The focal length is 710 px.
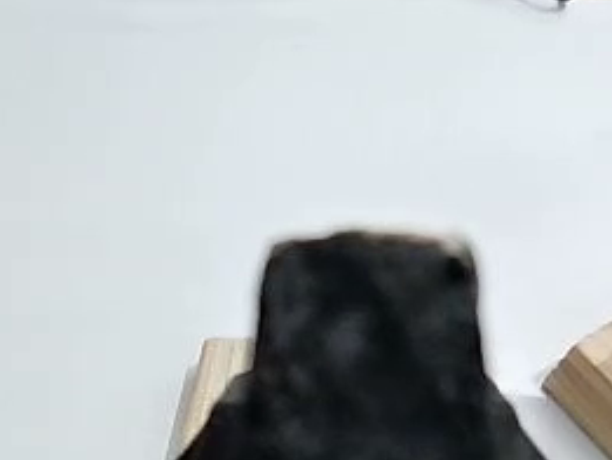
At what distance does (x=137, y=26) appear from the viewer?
35.8cm

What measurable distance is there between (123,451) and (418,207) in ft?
0.502

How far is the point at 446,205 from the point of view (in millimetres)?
297

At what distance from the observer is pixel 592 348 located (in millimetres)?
221

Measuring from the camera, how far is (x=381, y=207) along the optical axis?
293mm

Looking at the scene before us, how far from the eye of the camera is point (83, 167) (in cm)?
29.0

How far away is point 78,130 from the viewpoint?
0.999 feet

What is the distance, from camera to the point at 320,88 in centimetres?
34.4

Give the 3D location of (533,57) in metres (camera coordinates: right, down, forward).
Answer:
(0.120, -0.089, 0.385)

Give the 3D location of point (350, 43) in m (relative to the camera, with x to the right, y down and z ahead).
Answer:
(0.023, -0.090, 0.372)

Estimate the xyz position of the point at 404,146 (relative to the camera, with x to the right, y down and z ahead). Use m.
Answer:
(0.044, -0.036, 0.322)

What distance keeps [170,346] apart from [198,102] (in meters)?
0.128

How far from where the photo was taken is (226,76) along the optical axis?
34.1 centimetres

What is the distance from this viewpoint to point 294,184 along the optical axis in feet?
0.973

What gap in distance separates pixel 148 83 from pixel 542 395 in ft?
0.698
